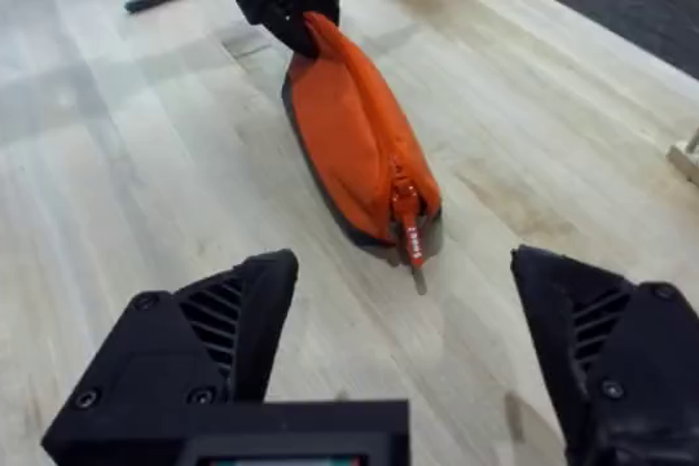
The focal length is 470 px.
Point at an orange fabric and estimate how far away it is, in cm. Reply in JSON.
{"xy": [354, 127], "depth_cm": 34.4}
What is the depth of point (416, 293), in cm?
34.3
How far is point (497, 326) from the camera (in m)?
0.328
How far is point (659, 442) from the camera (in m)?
0.099
